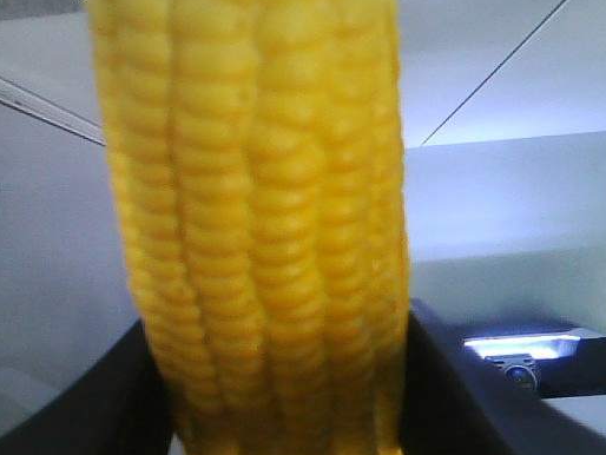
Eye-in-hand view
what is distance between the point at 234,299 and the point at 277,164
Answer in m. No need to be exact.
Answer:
0.02 metres
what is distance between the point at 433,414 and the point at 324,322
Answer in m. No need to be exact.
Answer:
0.02 metres
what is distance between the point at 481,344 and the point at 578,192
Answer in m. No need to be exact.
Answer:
0.33 metres
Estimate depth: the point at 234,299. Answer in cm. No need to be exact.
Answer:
8 centimetres
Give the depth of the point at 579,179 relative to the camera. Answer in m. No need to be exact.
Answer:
1.08 metres
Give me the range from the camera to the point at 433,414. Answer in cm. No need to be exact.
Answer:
8 centimetres
